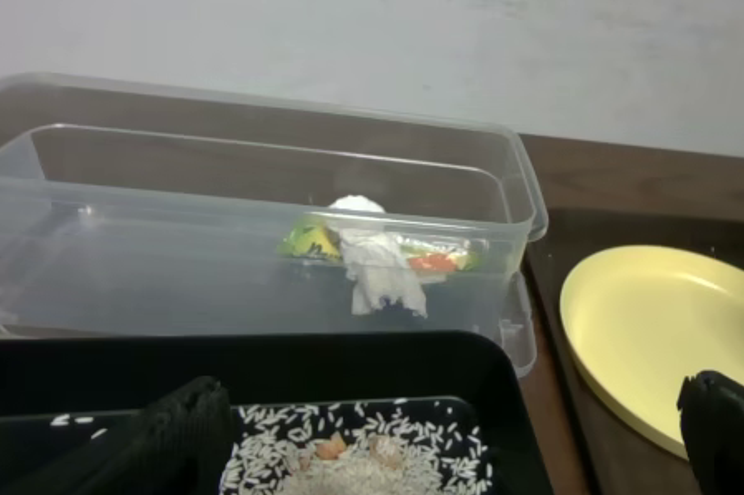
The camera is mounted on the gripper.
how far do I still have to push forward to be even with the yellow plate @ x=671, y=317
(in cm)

About 22.9 cm.

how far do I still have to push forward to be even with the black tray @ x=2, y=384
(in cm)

About 10.8 cm.

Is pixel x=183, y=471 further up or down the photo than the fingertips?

Pixel x=183, y=471 is further down in the photo.

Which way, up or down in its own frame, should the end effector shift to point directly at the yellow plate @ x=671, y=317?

It's down in the gripper's frame.

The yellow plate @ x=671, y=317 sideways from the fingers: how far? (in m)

Maybe 0.150 m to the right.

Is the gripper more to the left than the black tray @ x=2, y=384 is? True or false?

false

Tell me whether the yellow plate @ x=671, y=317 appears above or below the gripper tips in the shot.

The yellow plate @ x=671, y=317 appears above the gripper tips in the shot.

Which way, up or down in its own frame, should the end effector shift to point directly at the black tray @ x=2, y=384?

You'd move down.

